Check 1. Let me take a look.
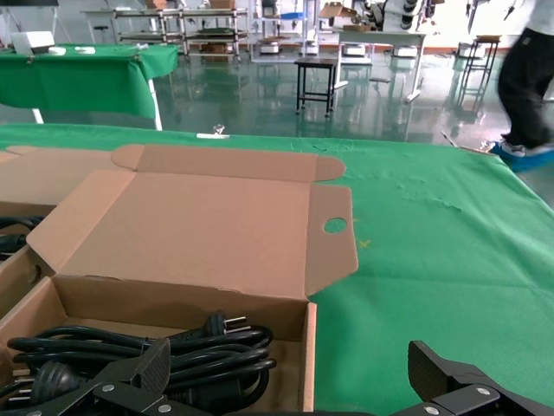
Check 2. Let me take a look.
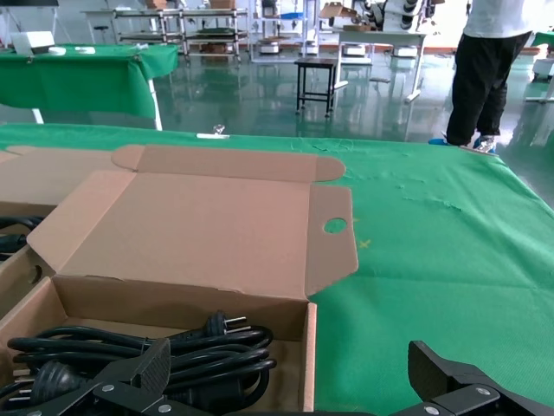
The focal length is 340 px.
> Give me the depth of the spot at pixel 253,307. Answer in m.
The camera is 0.30 m from the spot at pixel 253,307.
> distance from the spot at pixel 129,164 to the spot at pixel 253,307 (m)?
Straight line: 0.28 m.
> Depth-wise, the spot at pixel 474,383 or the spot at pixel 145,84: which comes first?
The spot at pixel 474,383 is closest.
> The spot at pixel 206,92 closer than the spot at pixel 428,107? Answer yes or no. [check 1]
no
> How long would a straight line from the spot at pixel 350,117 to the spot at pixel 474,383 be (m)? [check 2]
Straight line: 2.99 m.
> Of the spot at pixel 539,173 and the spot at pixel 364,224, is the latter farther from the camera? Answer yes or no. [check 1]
no
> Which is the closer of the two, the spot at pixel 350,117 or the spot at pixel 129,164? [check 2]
I'd say the spot at pixel 129,164.
